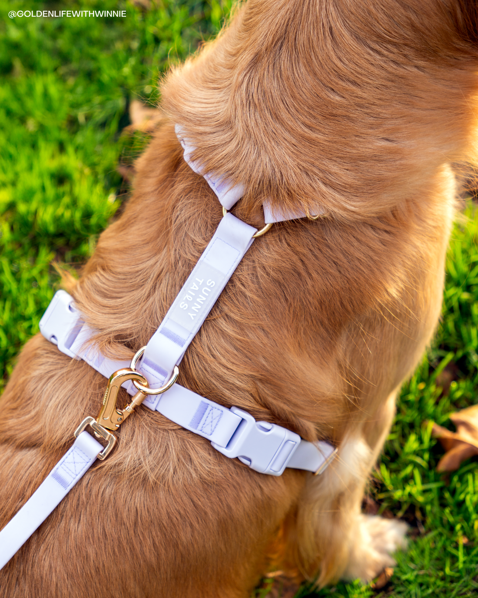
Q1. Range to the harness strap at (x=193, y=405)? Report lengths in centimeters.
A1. Estimated at 52.7 centimeters.

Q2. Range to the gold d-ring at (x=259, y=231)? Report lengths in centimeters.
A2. Estimated at 51.6 centimeters.

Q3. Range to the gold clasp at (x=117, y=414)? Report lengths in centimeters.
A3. Estimated at 52.1 centimeters.

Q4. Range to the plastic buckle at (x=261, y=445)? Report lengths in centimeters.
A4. Estimated at 53.4 centimeters.

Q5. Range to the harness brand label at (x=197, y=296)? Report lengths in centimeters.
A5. Estimated at 51.7 centimeters.

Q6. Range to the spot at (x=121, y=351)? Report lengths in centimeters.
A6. Estimated at 53.4 centimeters.

